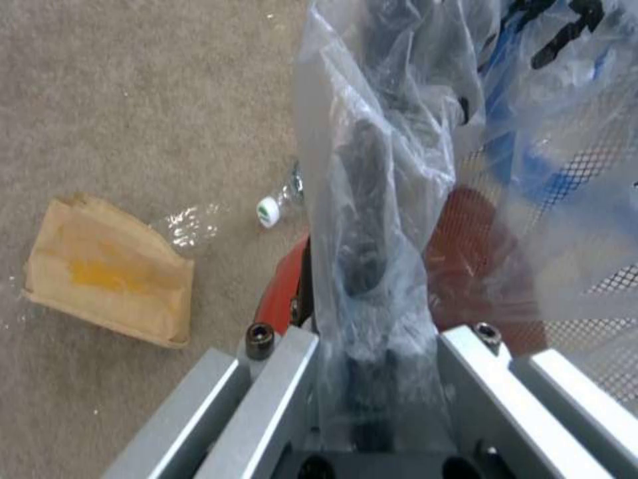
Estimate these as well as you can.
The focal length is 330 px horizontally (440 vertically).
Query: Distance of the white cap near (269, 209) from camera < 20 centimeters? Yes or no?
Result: no
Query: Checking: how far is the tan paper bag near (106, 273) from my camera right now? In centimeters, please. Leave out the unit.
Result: 32.5
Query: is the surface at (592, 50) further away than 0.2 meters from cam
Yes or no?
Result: no
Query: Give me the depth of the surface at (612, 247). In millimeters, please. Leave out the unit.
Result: 165
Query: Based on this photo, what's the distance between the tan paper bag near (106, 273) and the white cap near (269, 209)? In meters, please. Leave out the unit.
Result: 0.234
